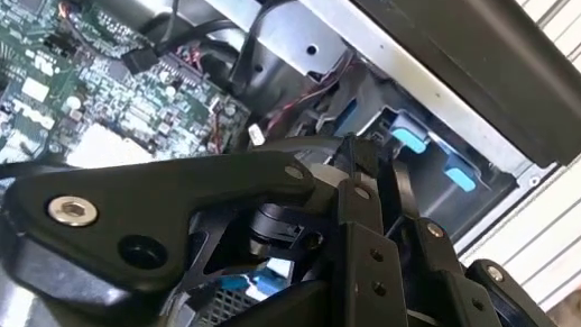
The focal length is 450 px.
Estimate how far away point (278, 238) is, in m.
0.107
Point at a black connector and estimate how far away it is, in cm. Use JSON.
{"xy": [140, 60], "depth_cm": 26.9}
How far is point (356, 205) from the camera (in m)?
0.114
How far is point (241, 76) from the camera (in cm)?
23.6
